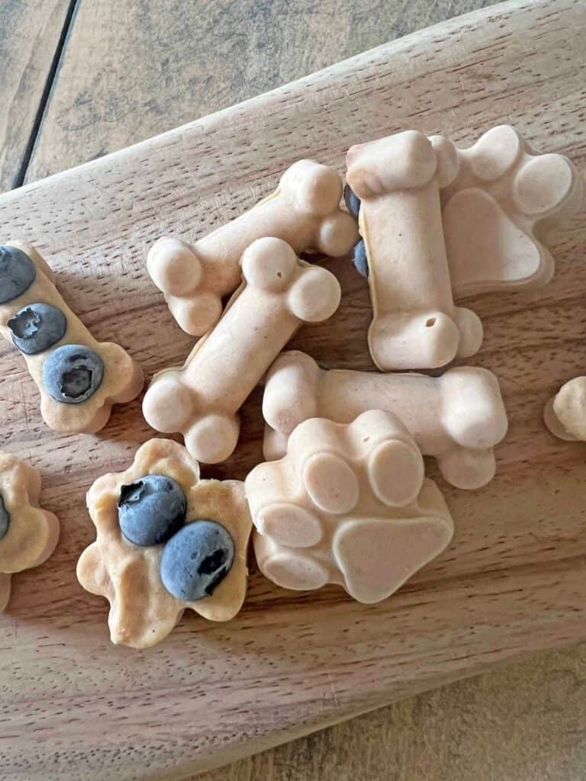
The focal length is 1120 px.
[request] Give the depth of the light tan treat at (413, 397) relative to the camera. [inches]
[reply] 8.5in
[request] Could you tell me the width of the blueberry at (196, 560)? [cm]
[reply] 1.6cm
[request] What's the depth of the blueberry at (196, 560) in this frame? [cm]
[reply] 21.3cm
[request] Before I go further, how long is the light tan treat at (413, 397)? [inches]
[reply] 1.9in
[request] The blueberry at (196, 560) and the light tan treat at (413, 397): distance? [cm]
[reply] 5.2cm
